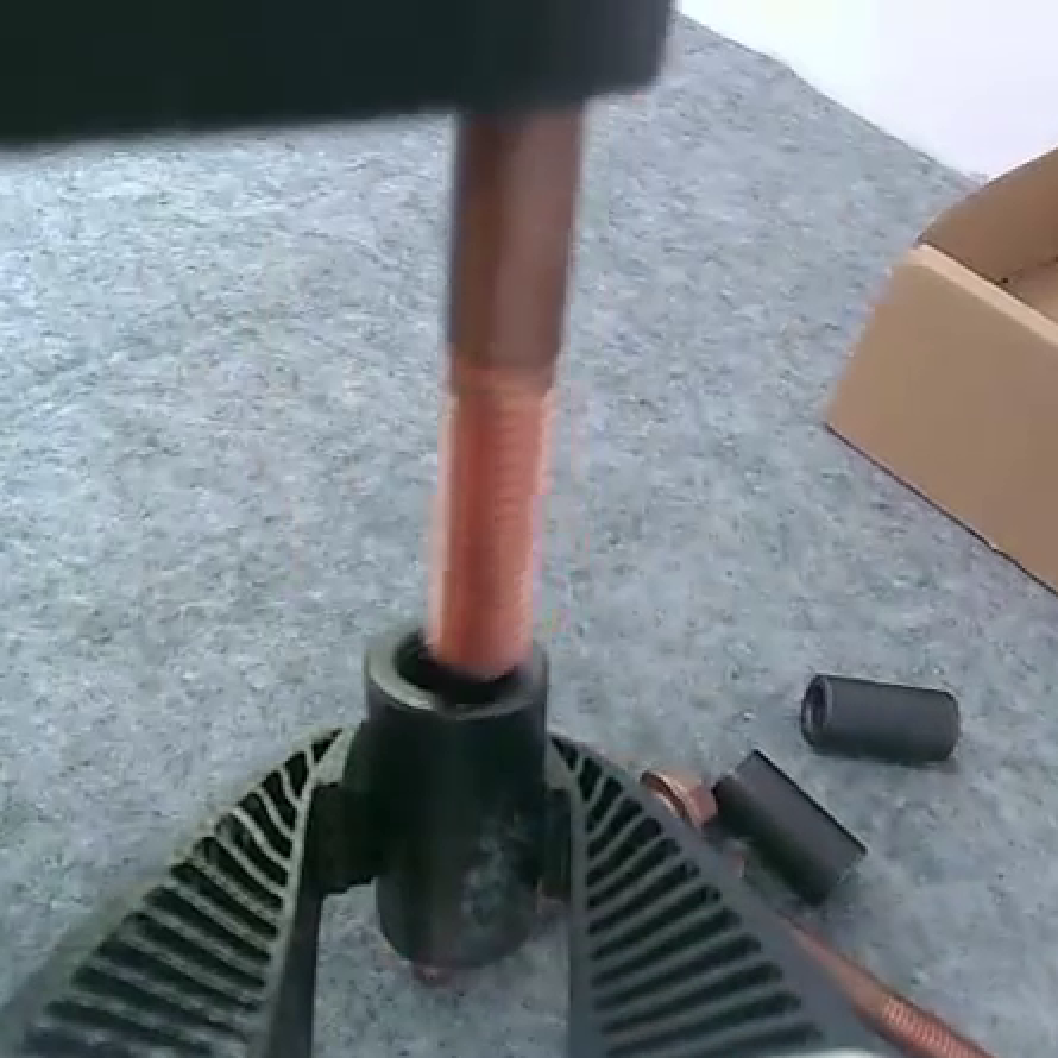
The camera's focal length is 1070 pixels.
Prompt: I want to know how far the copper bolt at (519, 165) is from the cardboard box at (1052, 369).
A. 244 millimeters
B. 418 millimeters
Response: A. 244 millimeters

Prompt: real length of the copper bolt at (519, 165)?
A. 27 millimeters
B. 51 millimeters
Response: B. 51 millimeters

